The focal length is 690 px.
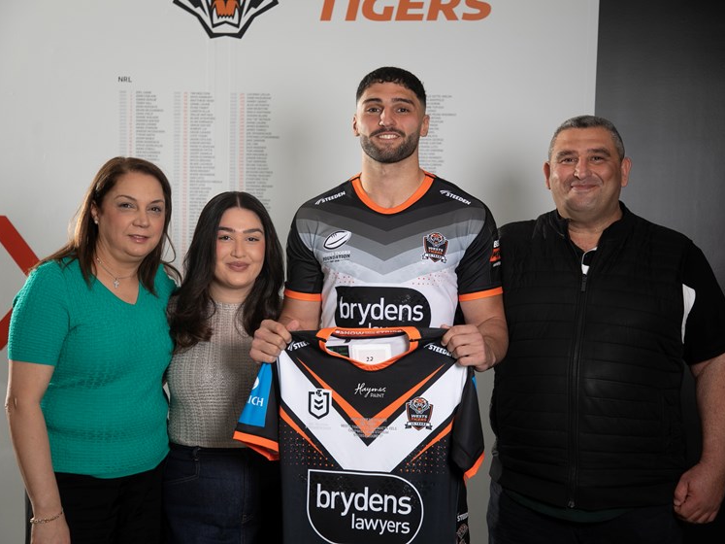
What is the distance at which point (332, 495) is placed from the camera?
1.87 meters

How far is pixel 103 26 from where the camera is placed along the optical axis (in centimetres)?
352

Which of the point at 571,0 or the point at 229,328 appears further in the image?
the point at 571,0

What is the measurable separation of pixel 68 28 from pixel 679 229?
3.17 meters

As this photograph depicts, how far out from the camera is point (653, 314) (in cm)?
213

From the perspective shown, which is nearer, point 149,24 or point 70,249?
point 70,249

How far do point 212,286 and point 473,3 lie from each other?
197 cm

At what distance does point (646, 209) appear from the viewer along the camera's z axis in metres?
3.17

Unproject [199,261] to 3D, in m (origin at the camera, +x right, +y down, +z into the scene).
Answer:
(-0.50, -0.03, 2.14)

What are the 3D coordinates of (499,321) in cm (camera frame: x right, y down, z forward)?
(42, 15, 212)

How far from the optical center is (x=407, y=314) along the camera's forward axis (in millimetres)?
2104

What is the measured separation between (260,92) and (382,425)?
210 centimetres

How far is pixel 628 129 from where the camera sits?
10.4 feet

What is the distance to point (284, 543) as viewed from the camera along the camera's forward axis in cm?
189

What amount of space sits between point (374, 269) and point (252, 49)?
178 cm

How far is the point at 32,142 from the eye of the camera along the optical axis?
3.60 meters

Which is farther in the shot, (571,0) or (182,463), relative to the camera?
(571,0)

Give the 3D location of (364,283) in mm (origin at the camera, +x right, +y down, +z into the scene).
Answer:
(6, 35, 2147)

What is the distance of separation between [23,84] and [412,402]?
2883 mm

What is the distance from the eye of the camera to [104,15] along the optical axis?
3516 millimetres

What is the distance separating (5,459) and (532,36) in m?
3.41
